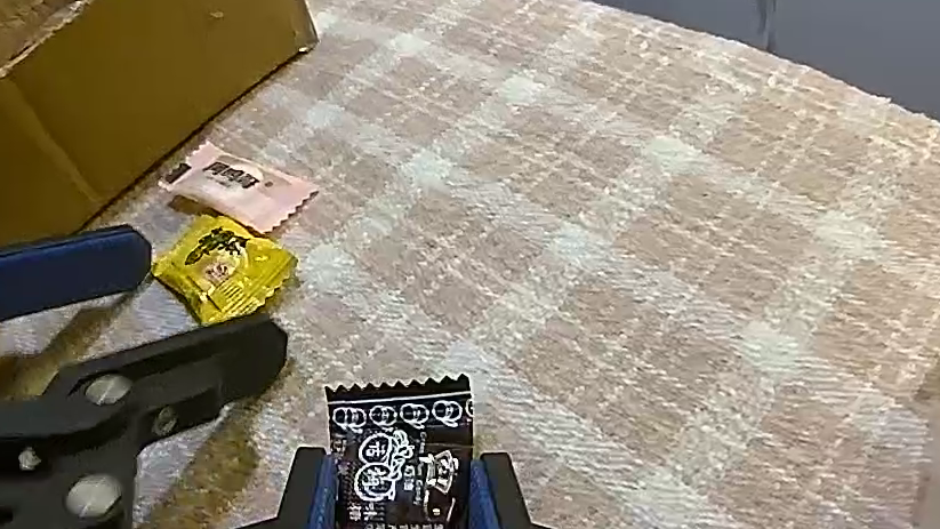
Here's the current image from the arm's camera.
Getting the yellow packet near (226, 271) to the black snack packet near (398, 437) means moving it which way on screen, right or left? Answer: right
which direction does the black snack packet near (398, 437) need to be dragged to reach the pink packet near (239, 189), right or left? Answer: left
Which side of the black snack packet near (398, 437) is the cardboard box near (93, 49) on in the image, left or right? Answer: left
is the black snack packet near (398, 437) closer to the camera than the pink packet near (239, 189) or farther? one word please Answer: closer
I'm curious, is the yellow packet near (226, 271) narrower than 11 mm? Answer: no
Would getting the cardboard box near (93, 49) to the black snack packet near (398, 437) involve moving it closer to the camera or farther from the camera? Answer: closer
